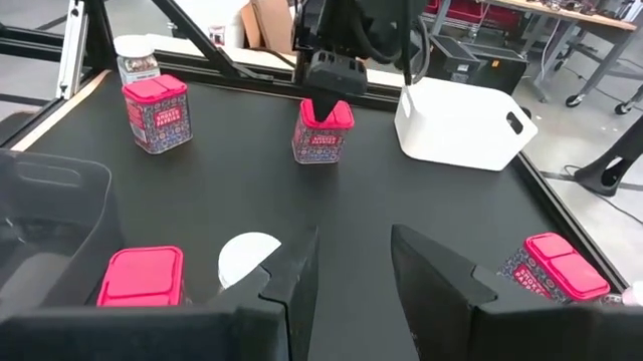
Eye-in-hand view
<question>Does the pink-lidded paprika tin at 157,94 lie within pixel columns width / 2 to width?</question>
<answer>no</answer>
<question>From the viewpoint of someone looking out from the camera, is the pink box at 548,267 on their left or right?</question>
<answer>right</answer>
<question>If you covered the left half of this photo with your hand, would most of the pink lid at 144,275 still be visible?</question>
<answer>no</answer>
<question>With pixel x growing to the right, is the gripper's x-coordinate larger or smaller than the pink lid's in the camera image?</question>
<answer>larger</answer>
